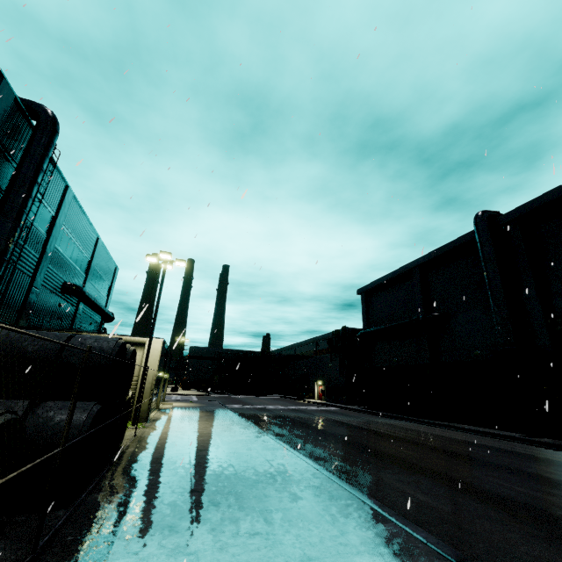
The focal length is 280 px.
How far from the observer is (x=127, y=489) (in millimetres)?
7133

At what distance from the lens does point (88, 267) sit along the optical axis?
25.9 m

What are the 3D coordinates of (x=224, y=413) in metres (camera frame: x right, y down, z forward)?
(-4.60, 10.74, 22.83)

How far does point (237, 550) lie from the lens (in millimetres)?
4395

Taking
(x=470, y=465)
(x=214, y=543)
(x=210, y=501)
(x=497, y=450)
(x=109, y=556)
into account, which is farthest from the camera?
(x=497, y=450)

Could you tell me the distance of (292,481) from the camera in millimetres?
7594

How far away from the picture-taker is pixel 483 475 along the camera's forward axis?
9.95 meters

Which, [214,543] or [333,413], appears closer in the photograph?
[214,543]

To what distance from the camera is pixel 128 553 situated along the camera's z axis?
4.18 meters

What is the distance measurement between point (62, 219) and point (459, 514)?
2551 cm

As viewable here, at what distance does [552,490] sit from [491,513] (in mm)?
3892

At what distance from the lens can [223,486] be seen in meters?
7.04

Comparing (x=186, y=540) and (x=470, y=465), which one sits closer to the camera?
(x=186, y=540)

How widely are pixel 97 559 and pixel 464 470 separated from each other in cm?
1185

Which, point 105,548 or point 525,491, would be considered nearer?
point 105,548

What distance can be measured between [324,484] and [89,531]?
17.4ft

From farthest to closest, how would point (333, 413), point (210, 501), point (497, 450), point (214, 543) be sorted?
point (333, 413), point (497, 450), point (210, 501), point (214, 543)

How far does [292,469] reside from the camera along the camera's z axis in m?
8.68

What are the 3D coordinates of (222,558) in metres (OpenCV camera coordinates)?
(-0.87, 4.12, 4.18)

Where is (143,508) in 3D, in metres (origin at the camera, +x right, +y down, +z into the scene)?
(-2.75, 4.56, 5.62)

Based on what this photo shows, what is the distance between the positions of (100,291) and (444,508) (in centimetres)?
3346

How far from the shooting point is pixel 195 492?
657 centimetres

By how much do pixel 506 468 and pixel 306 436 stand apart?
8855mm
